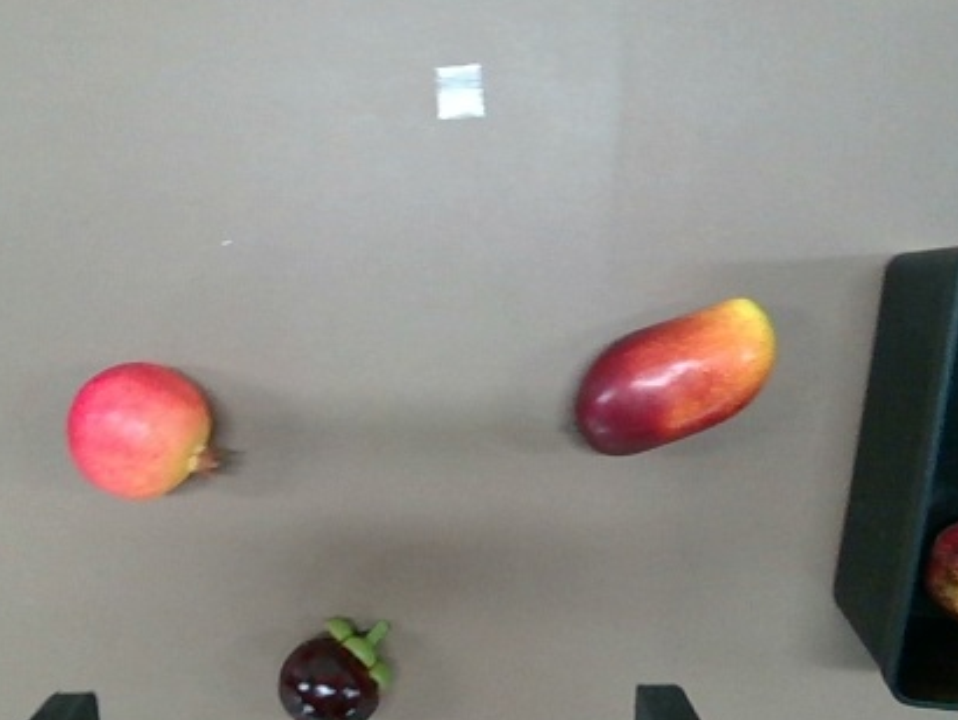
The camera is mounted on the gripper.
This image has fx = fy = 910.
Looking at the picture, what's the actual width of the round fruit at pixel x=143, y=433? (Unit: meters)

about 0.081 meters

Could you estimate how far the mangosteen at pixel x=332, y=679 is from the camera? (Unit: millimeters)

about 528 millimeters

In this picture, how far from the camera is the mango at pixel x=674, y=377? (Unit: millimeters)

about 485 millimeters

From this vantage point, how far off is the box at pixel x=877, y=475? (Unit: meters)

about 0.508 meters

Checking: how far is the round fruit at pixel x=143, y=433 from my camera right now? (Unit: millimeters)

about 493 millimeters

